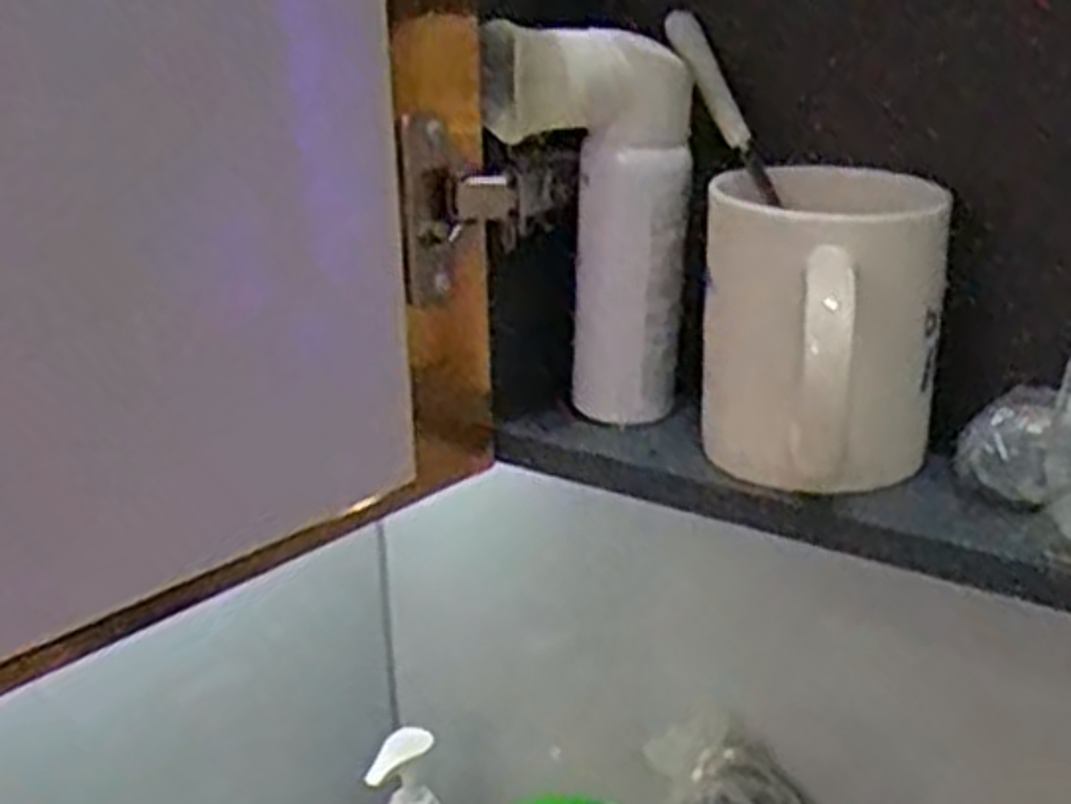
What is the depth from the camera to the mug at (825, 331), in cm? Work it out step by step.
Opposite edges: (825, 165), (825, 495)
Physical span across the view ~ 11.0 cm
Span in the image = 495 - 165 = 330 px
Focal length ~ 1310 px
Distance from the camera = focal length * physical span / span in the image = 1310 * 11.0 / 330 = 43.7 cm
